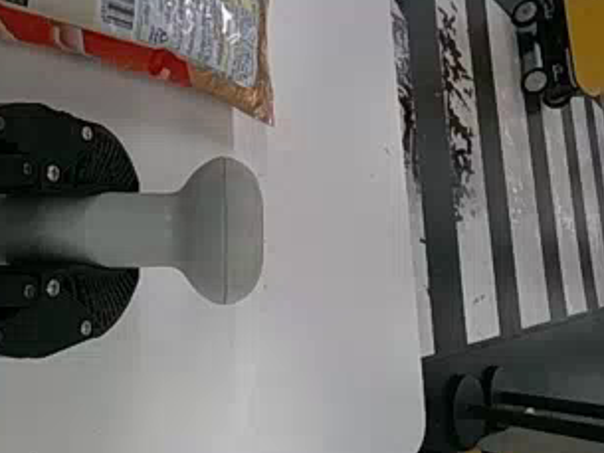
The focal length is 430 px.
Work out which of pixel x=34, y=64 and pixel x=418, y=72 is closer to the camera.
pixel x=34, y=64

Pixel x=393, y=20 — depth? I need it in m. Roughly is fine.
2.1m

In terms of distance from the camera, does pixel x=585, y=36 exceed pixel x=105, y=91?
yes

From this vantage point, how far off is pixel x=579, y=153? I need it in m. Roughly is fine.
4.2m

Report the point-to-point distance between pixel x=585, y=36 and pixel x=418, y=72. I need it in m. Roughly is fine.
1.7m

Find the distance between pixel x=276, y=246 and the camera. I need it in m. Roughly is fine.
0.3m

